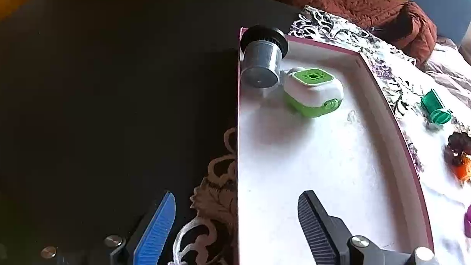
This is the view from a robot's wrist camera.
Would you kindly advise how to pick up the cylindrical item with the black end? Grip it gently around its sides and lift it straight up, taking care not to bump the item next to it.
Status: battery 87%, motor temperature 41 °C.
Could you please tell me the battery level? It is 87%.
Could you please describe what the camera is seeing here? A shallow, pale tray with a pinkish rim sits on patterned fabric beside a large dark surface, and it holds a grey cylinder with a black end and a green-and-white item. Several small colourful objects lie on the fabric to the right, with reddish-brown cloth at the top. Parts of the gripper, with ridged pads, show along the bottom edge.
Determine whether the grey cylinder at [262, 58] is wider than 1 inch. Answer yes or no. yes
